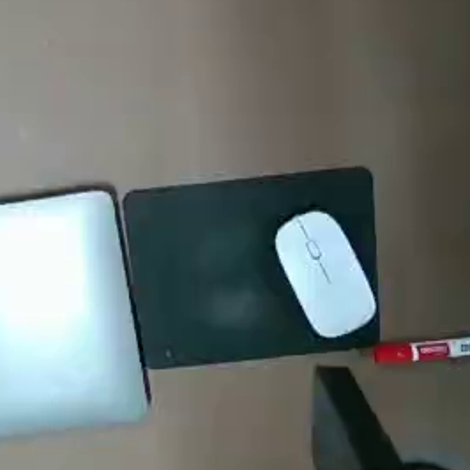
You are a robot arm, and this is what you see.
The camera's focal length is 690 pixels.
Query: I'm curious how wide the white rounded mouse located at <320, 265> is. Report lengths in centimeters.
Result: About 5.8 centimeters across.
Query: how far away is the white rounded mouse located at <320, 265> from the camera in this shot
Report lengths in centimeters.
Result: Around 55.7 centimeters.
